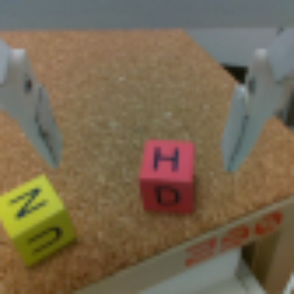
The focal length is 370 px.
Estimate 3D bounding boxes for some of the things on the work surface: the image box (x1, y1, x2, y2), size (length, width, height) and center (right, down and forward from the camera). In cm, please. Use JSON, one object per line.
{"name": "red letter cube", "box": [140, 140, 196, 214], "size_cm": [3.6, 3.6, 3.7], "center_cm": [1.6, 2.2, 26.0]}

